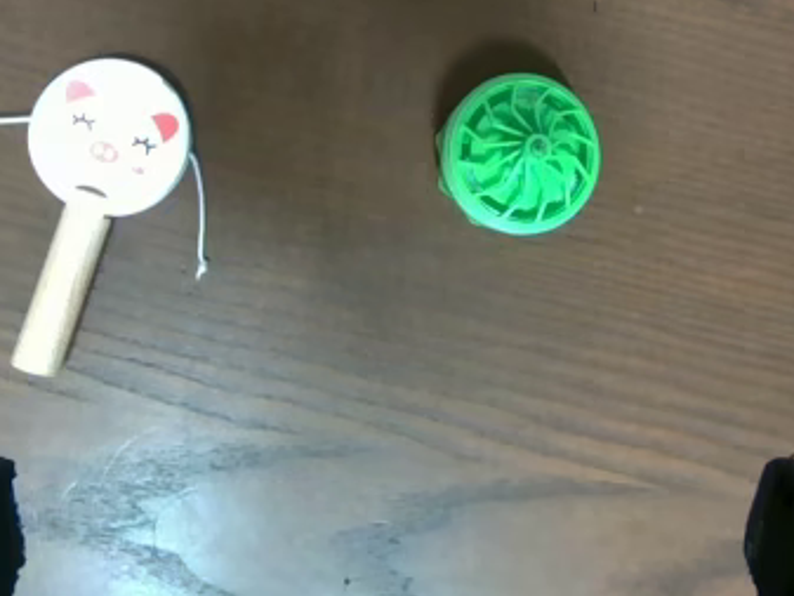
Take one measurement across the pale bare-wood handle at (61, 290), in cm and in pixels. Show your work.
Real size ~ 5.6 cm
Edge pixels: (32, 374), (91, 205)
Apparent size = sqrt((91 - 32)**2 + (374 - 205)**2) = 179 px
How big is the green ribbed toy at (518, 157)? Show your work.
Real size ~ 5.1 cm
Edge pixels: (464, 212), (578, 99)
Apparent size = sqrt((578 - 464)**2 + (212 - 99)**2) = 161 px
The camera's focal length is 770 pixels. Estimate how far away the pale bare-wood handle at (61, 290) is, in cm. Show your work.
Distance = focal length * real size / apparent size = 770 * 5.6 / 179 = 24.1 cm
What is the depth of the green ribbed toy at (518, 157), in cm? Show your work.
Distance = focal length * real size / apparent size = 770 * 5.1 / 161 = 24.4 cm
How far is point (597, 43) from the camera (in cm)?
27.4
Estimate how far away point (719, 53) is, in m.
0.281
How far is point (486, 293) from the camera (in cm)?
26.9
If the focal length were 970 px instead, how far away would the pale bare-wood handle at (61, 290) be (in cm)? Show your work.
Distance = focal length * real size / apparent size = 970 * 5.6 / 179 = 30.3 cm
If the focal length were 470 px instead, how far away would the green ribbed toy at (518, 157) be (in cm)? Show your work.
Distance = focal length * real size / apparent size = 470 * 5.1 / 161 = 14.9 cm
